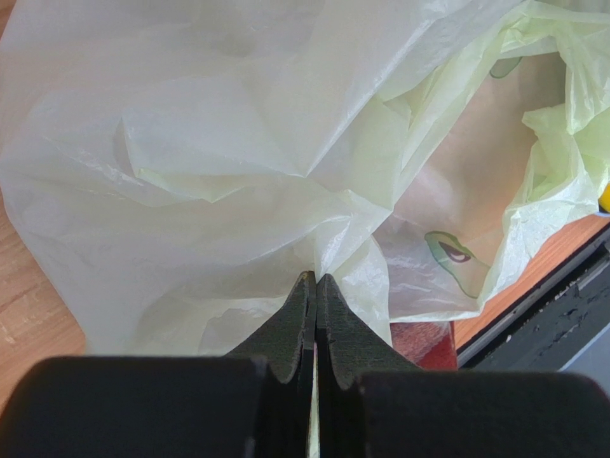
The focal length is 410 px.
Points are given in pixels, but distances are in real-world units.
(1) How far apart, point to point, are the spot at (229,282) and the spot at (530,194)?
Solution: About 0.186 m.
(2) depth from camera for the spot at (600,205)
Solution: About 0.342 m.
(3) Looking at this photo, what's the depth of the spot at (537,331)?
Solution: About 0.420 m.
(4) What's the range from the camera to the spot at (399,287)?
Solution: About 0.252 m.
(5) Checking: how far is the spot at (600,205) from the spot at (328,207)?
Solution: About 0.309 m.
(6) Please tell me the depth of the spot at (530,194) as seen from the camera.
Solution: About 0.238 m.
